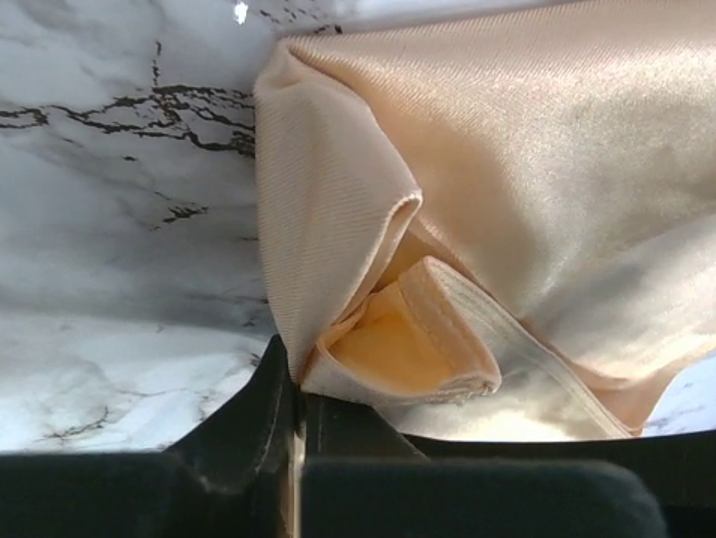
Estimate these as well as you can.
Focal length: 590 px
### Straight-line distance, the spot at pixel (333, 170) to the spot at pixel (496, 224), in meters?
0.056 m.

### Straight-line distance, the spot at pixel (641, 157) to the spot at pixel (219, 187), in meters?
0.088 m.

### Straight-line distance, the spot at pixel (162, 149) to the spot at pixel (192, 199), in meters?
0.013 m.

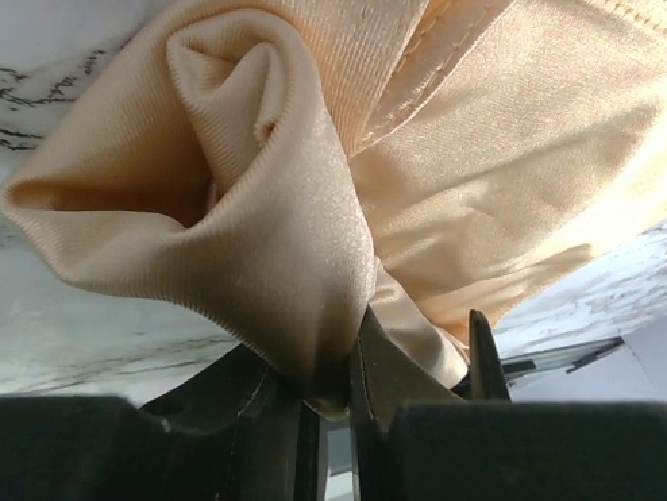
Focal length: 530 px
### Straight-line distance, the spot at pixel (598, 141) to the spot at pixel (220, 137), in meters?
0.103 m.

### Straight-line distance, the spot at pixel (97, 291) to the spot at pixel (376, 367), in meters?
0.047 m.

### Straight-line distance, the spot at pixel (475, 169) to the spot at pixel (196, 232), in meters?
0.076 m.

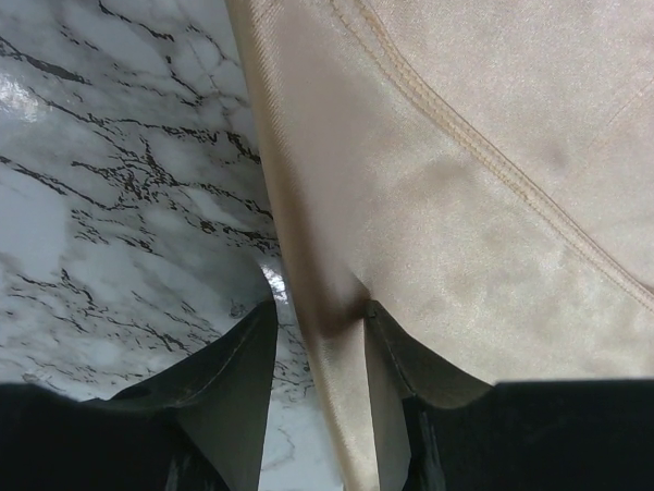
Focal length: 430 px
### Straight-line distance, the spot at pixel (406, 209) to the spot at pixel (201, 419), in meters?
0.098 m.

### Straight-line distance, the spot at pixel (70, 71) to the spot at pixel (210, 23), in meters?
0.036 m.

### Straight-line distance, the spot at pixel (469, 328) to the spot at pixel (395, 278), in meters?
0.047 m.

